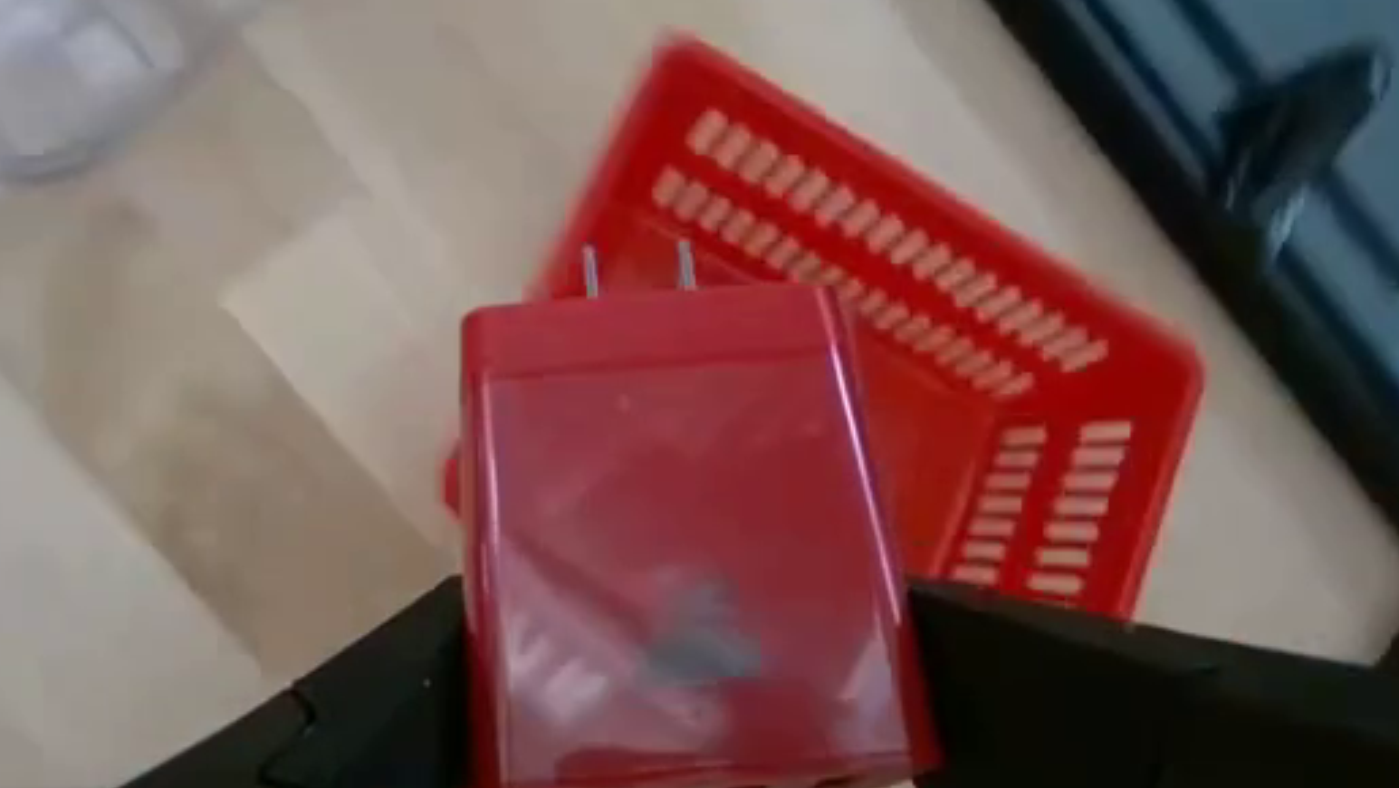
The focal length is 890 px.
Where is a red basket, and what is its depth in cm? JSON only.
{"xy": [1033, 387], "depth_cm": 24.1}
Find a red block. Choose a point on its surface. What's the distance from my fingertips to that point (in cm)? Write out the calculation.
Where the fingertips would meet: at (690, 616), depth ≈ 10.9 cm
Red block: at (696, 677), depth ≈ 8.4 cm
Ahead = object depth − fingertip depth = 8.4 − 10.9 = -2.5 cm
Right of the fingertips ≈ -0.2 cm
Down from the fingertips ≈ 0.2 cm
Straight-line distance = √(ahead² + right² + down²) = √((-2.5)² + (-0.2)² + 0.2²) = 2.5 cm
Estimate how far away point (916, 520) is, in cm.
24.9
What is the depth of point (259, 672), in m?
0.205
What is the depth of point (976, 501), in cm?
25.1
